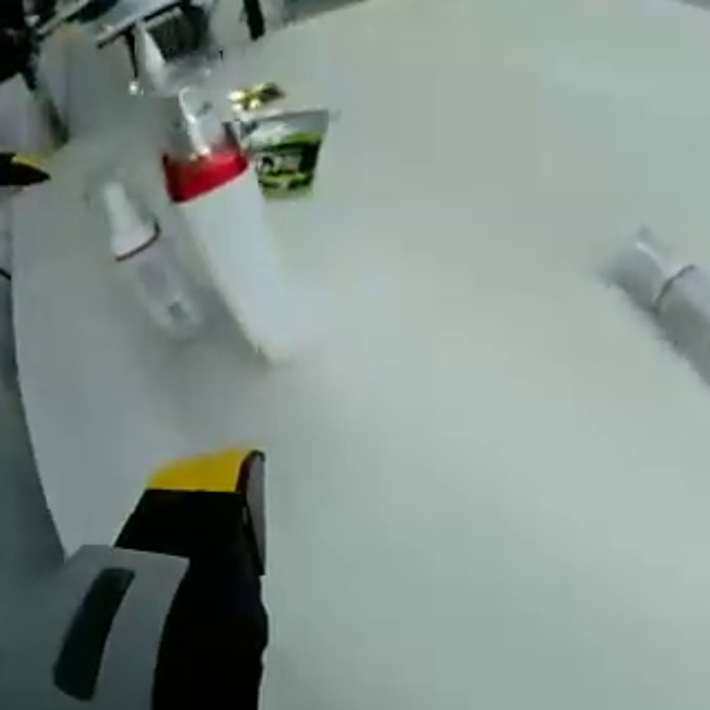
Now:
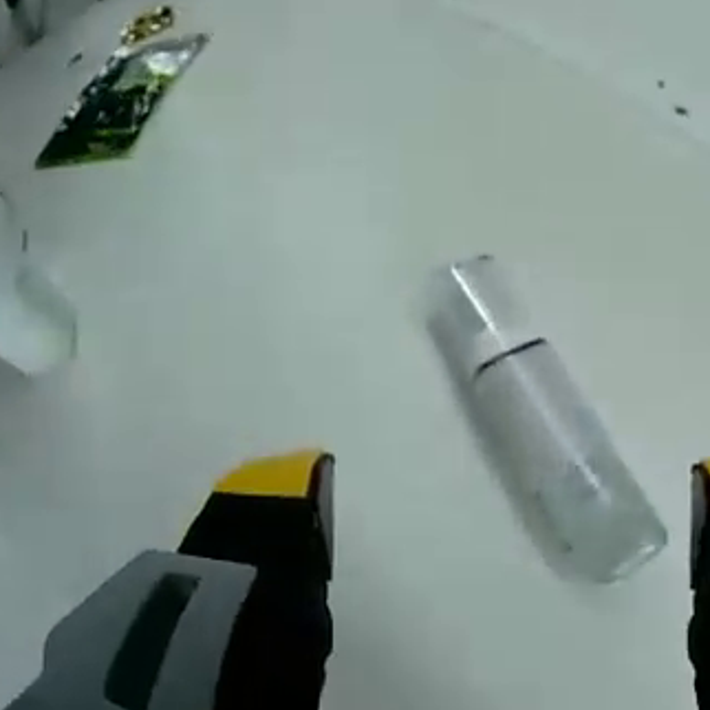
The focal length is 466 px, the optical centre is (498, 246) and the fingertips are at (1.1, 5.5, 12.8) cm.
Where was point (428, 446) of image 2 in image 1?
[638, 348]
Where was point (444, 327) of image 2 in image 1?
[630, 279]
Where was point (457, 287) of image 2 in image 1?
[638, 251]
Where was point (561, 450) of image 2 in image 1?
out of view
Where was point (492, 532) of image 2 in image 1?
[691, 387]
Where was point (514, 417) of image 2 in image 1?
[692, 309]
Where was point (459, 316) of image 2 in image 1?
[642, 268]
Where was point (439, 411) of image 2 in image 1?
[638, 328]
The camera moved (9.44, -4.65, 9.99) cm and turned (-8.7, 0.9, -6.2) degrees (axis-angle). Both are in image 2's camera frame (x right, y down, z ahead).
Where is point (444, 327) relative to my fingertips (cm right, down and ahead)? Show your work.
Same point in image 1: (630, 279)
Lens distortion: small
Corrected for the turn = (630, 279) rotated by (8.7, -0.9, 6.2) degrees = (621, 222)
Disparity in x = 621 - 444 = 177 px
Pixels from centre = 621 - 498 = 123 px
Depth = (focal length * move right - pixels from centre * move ahead) / disparity = (466 * 9.44 - 123 * 9.99) / 177 = (4399.04 - 1228.77) / 177 = 3170.27 / 177 = 17.9 cm
Right of the camera = (x - centre x) * depth / focal length = (444 - 498) * 17.9 / 466 = -2.1 cm
Down from the camera = (y - centre y) * depth / focal length = (327 - 246) * 17.9 / 466 = 3.1 cm
Offset = (right, down, depth) - fingertips = (-2.1, 3.1, 17.9) - (1.1, 5.5, 12.8) = (-3.2, -2.4, 5.1) cm
Would closing now pinch that exact spot? no
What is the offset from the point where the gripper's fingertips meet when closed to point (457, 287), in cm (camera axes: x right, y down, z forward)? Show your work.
Same point in image 1: (638, 251)
Lens distortion: small
Corrected for the turn = (638, 251) rotated by (8.7, -0.9, 6.2) degrees = (634, 195)
Disparity in x = 634 - 457 = 177 px
Pixels from centre = 634 - 498 = 136 px
Depth = (focal length * move right - pixels from centre * move ahead) / disparity = (466 * 9.44 - 136 * 9.99) / 177 = (4399.04 - 1358.64) / 177 = 3040.4 / 177 = 17.2 cm
Right of the camera = (x - centre x) * depth / focal length = (457 - 498) * 17.2 / 466 = -1.5 cm
Down from the camera = (y - centre y) * depth / focal length = (287 - 246) * 17.2 / 466 = 1.5 cm
Offset = (right, down, depth) - fingertips = (-1.5, 1.5, 17.2) - (1.1, 5.5, 12.8) = (-2.6, -4.0, 4.4) cm
Would closing now pinch that exact spot? no
